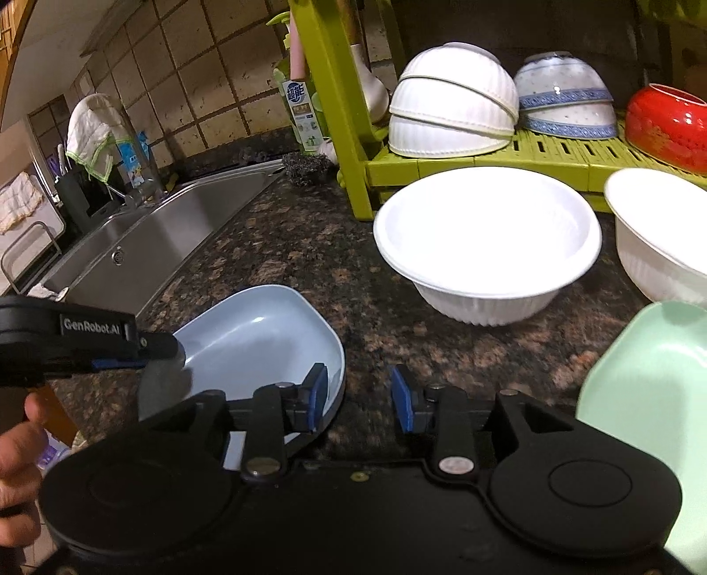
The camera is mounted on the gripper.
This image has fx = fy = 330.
Work out how far the white bowl at pixel x=486, y=239 is from pixel x=194, y=347.
1. 144 millimetres
2. 203 millimetres
3. 284 millimetres
2
How much distance separates the camera from the white bowl at pixel x=486, y=239?
1. 206 millimetres
2. 135 millimetres
3. 312 millimetres
4. 89 millimetres
1
Identify the one closer to the camera: pixel x=385, y=285 or pixel x=236, y=326.
1. pixel x=385, y=285
2. pixel x=236, y=326
2
Along the viewing direction, how far away is pixel x=618, y=212?
1. 239 millimetres
2. 141 millimetres
3. 84 millimetres
2
What is the true 3D distance from pixel x=167, y=161 to pixel x=241, y=178?
1. 145 millimetres
2. 90 millimetres
3. 234 millimetres
4. 379 millimetres
4
Estimate how far pixel x=485, y=77 lies from pixel x=236, y=326 in the physical scene.
1. 404 millimetres
2. 271 millimetres
2
